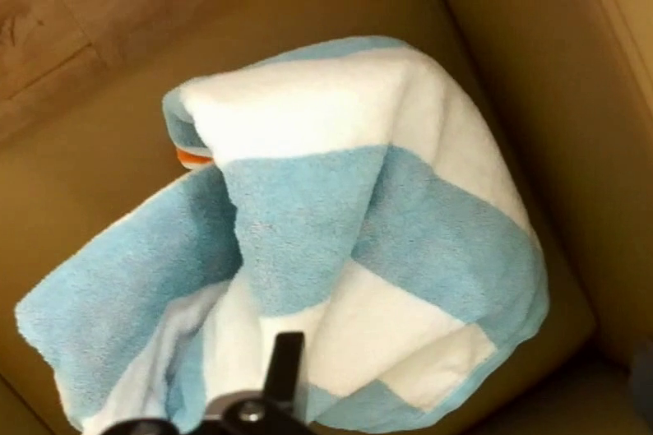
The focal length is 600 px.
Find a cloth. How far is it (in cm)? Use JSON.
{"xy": [299, 230], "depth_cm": 37.3}
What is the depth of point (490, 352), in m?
0.57
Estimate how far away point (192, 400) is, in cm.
42.3
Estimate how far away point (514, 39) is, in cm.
45.2
